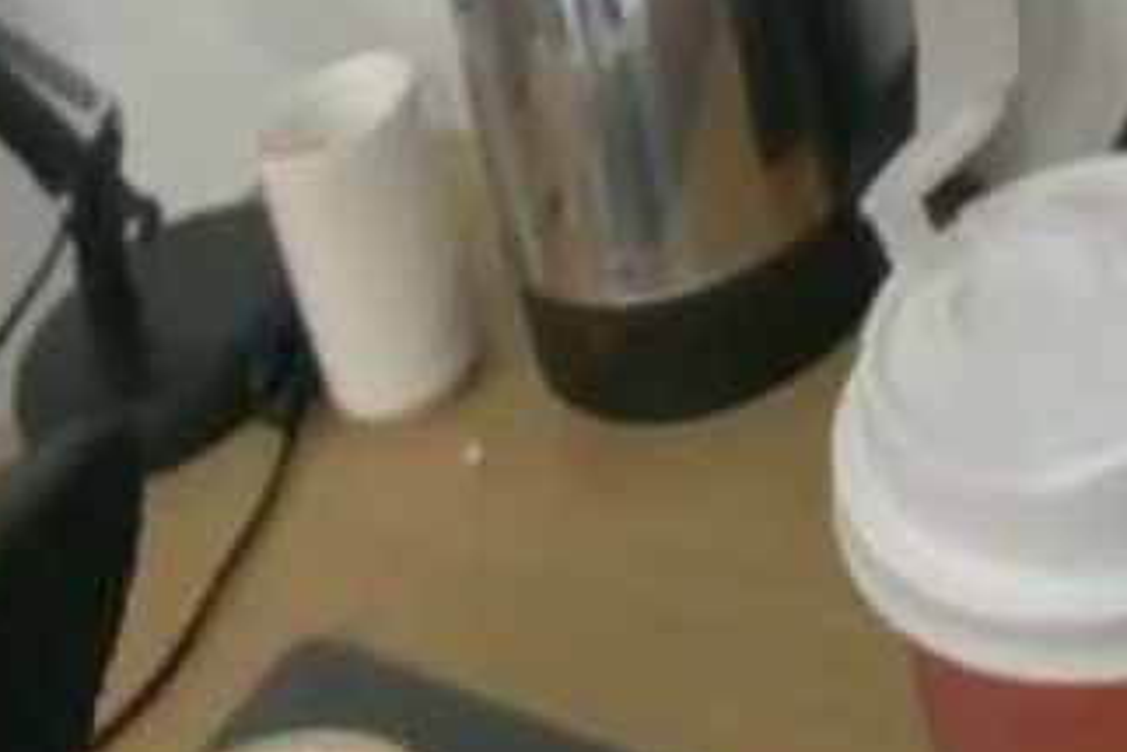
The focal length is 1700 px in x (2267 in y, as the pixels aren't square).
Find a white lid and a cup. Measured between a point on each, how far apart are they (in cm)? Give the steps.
White lid: at (1051, 526), depth ≈ 24.6 cm
Cup: at (351, 159), depth ≈ 65.2 cm
Offset in the image plane ≈ 19.2 cm
Depth offset = 65.2 - 24.6 = 40.6 cm
Total distance = sqrt(offset in the image plane^2 + depth offset^2) = sqrt(19.2^2 + 40.6^2) = 44.9 cm
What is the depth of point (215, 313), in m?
0.756
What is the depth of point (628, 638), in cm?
56.6
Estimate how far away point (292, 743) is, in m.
0.463
